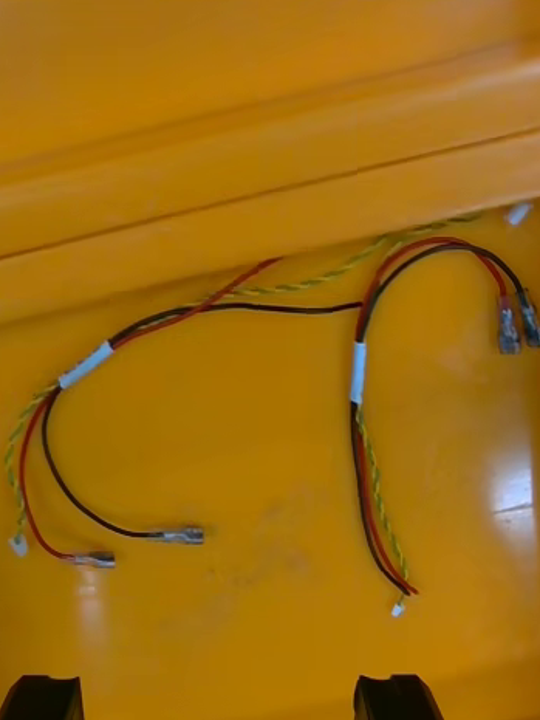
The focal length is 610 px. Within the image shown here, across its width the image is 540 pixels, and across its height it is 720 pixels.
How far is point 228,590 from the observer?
0.846ft

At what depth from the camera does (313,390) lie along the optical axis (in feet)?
0.756

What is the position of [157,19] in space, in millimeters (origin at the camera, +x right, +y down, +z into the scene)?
(-34, -101, 184)

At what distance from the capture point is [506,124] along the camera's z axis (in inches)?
5.74

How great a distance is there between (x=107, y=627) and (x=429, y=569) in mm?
144

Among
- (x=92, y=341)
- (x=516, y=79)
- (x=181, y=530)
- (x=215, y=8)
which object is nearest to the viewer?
(x=516, y=79)

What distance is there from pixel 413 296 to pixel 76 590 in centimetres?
18.1

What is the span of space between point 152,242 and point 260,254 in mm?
26

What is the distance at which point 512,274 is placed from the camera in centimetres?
22.3

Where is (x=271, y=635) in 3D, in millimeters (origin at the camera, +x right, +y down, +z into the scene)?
(1, 125, 270)

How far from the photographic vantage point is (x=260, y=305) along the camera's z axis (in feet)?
0.694

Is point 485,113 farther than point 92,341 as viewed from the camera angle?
No

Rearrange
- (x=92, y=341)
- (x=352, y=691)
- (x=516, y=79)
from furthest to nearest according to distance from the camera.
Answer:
(x=352, y=691) → (x=92, y=341) → (x=516, y=79)

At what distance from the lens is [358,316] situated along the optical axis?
222mm

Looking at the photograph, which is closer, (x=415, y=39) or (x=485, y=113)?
(x=485, y=113)

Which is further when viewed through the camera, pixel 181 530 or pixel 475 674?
pixel 475 674

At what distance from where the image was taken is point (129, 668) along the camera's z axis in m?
0.267

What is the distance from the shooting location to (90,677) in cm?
26.7

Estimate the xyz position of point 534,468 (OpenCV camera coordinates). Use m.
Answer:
(0.107, 0.044, 0.255)

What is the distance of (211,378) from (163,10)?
0.118 metres

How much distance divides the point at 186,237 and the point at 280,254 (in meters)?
0.023

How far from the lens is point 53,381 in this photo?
0.217 metres

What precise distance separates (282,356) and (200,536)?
8.1cm
